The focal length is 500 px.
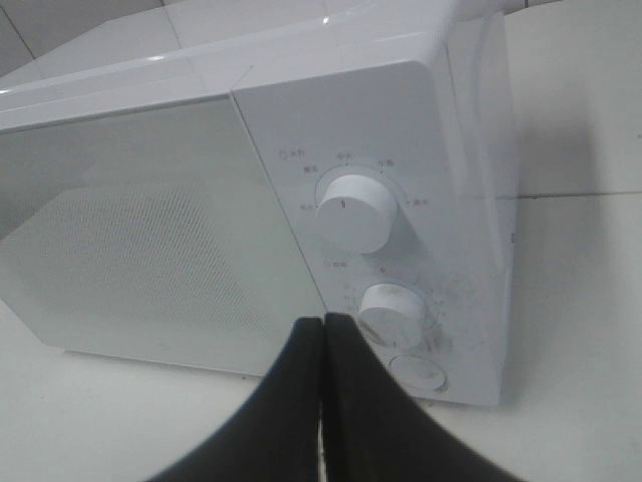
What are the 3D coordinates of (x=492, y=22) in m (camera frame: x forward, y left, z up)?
(0.375, -0.127, 0.148)

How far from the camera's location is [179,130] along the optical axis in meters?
0.26

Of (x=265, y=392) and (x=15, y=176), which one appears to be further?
(x=15, y=176)

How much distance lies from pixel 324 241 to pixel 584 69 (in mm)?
568

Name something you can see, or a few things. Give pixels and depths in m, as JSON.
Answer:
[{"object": "round button", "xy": [419, 371], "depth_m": 0.320}]

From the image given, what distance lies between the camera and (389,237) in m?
0.24

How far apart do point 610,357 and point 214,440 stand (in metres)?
0.35

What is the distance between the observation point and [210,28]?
0.36 meters

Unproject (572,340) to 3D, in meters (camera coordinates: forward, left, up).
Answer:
(0.361, -0.179, -0.084)

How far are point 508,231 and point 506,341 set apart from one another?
0.297ft

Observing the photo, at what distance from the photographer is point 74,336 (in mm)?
465

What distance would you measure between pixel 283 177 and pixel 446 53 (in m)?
0.10

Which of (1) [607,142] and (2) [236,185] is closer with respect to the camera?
(2) [236,185]

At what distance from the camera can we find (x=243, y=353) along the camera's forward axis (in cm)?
38.4

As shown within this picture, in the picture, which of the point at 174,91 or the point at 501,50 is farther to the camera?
the point at 501,50

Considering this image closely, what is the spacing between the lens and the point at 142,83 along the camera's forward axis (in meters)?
0.29

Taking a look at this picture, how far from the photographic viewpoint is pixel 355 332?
104 millimetres

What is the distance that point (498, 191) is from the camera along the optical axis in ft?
1.14
